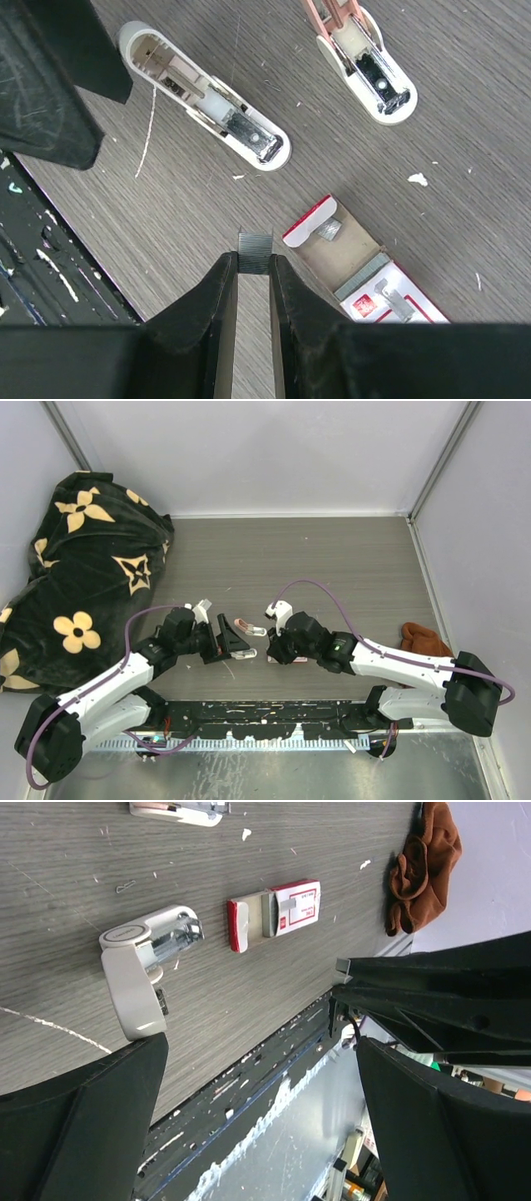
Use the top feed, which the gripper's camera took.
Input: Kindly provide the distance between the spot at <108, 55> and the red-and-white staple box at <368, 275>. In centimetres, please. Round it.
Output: 18 centimetres
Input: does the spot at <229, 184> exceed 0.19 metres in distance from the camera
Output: Yep
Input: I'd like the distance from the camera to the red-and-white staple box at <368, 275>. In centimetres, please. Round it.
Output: It's 22 centimetres away.
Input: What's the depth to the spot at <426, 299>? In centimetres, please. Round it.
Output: Its depth is about 21 centimetres.
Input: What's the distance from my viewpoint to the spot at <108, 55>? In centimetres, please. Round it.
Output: About 19 centimetres from the camera.
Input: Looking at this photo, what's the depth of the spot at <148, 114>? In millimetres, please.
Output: That's 262 millimetres.
